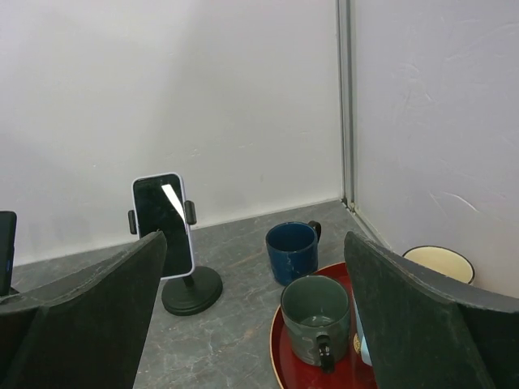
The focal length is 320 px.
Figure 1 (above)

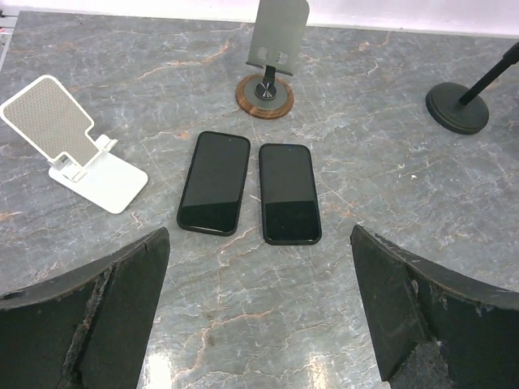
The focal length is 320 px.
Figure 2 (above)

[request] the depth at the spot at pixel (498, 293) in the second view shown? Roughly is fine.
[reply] 8 centimeters.
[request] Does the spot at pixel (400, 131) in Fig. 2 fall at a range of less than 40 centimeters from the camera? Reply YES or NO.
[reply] NO.
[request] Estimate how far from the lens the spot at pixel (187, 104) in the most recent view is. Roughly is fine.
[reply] 48 centimeters.
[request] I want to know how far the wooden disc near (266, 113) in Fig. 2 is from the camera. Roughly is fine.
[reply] 49 centimeters.
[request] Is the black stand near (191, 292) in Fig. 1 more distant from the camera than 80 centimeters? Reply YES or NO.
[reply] NO.
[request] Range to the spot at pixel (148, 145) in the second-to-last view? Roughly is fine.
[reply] 71 centimeters.
